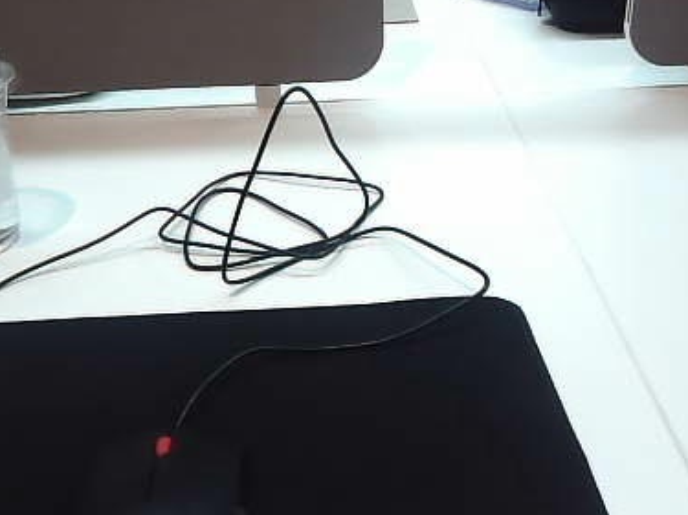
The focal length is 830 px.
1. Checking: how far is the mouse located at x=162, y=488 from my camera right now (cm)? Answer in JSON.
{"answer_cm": 28.6}
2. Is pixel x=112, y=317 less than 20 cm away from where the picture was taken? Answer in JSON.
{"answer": false}
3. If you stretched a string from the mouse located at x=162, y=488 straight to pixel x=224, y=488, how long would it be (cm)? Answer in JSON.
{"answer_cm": 2.2}
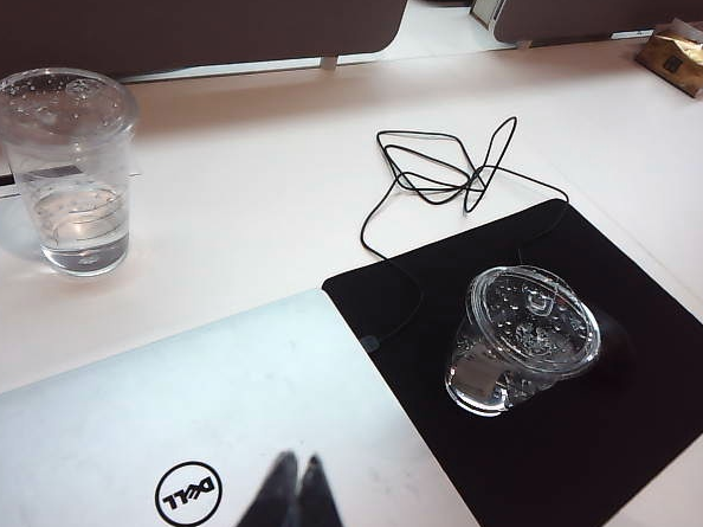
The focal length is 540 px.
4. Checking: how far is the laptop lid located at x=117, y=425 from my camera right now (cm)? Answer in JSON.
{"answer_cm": 35.9}
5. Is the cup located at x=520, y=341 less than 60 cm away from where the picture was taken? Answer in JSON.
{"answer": true}
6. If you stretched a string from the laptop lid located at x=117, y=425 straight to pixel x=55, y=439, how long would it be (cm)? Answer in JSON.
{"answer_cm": 3.7}
